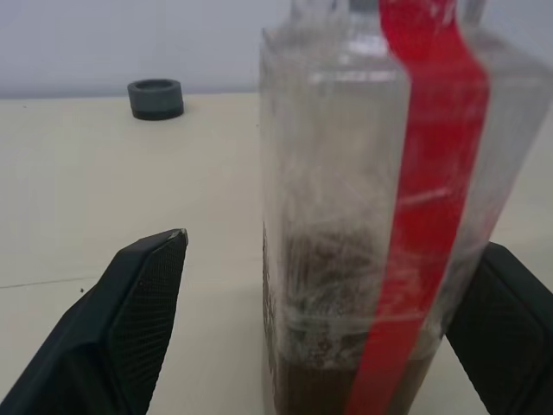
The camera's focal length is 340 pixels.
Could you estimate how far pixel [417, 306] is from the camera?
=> about 7.2cm
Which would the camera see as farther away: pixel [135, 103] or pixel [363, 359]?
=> pixel [135, 103]
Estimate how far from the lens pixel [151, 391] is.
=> about 7.0cm
